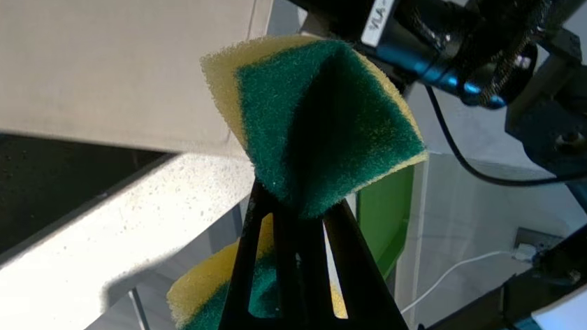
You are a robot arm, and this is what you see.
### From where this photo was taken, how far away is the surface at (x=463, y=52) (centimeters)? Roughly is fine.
I'd estimate 33 cm.

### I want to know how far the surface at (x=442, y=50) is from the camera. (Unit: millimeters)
Roughly 326 mm.

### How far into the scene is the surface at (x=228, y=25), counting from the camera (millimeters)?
Its depth is about 325 mm.

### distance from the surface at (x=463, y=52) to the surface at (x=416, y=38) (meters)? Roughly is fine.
Looks like 0.04 m.

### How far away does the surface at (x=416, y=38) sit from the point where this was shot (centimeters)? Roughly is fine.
The depth is 32 cm.

